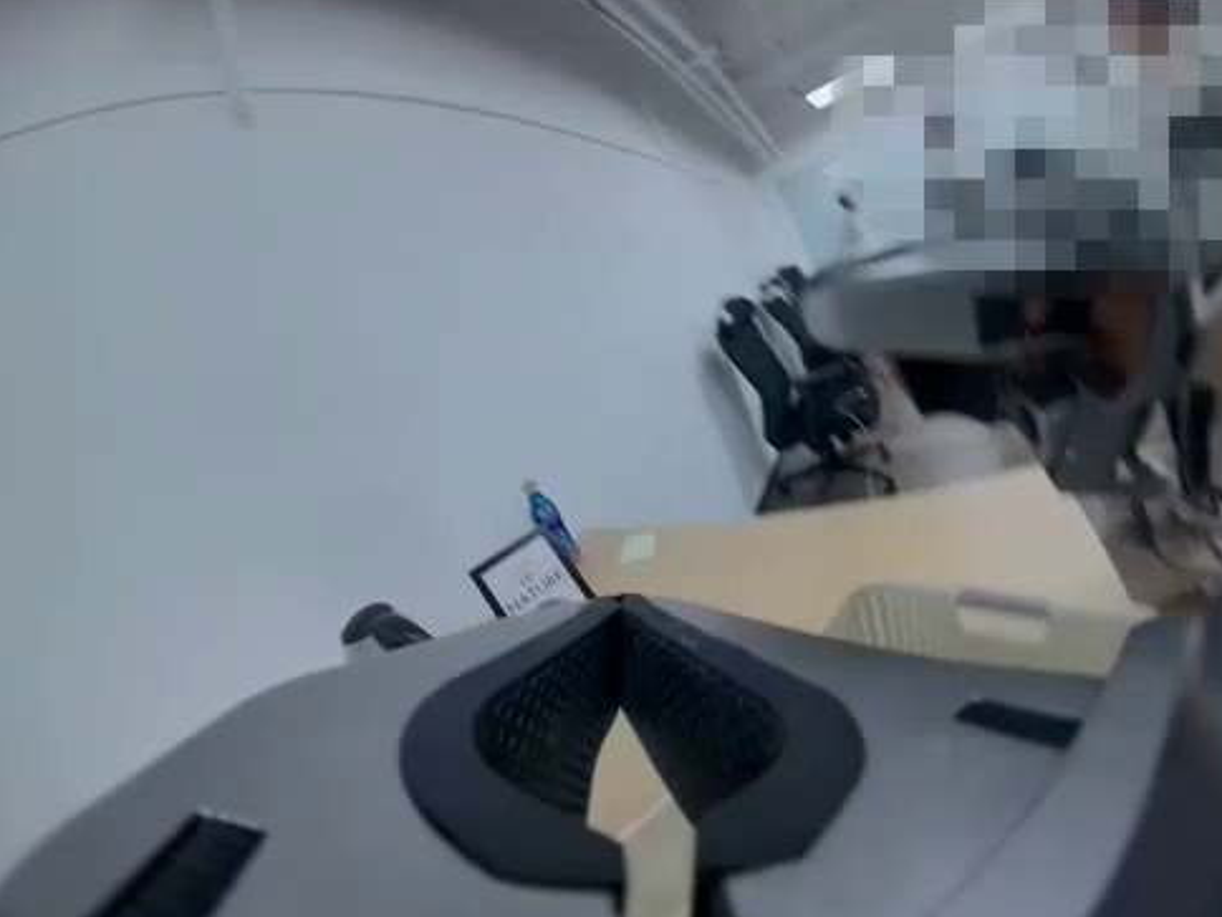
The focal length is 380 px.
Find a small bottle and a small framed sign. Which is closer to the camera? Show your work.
Small bottle: at (541, 511), depth ≈ 83.4 cm
Small framed sign: at (526, 577), depth ≈ 61.4 cm
Comparison: 61.4 < 83.4
Answer: small framed sign
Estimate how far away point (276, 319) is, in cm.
59.3
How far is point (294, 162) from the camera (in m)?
0.643
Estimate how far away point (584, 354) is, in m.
1.263
